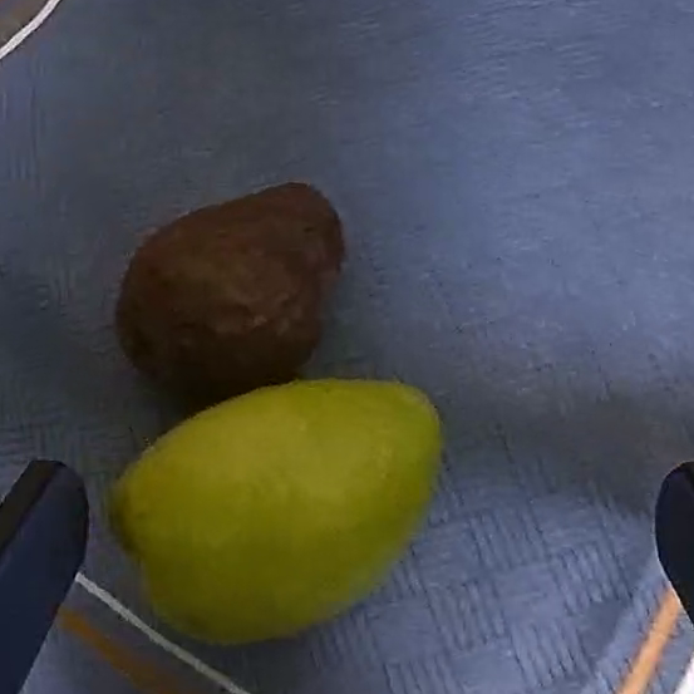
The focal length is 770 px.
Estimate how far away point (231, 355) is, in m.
0.12
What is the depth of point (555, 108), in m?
0.16
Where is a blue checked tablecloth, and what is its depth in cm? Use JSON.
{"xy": [496, 48], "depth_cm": 16.6}
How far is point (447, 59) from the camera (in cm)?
16.5
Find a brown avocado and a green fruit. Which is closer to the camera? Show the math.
Brown avocado: pixel (232, 288), depth ~ 11.9 cm
Green fruit: pixel (279, 526), depth ~ 9.8 cm
Comparison: 9.8 < 11.9
Closer: green fruit
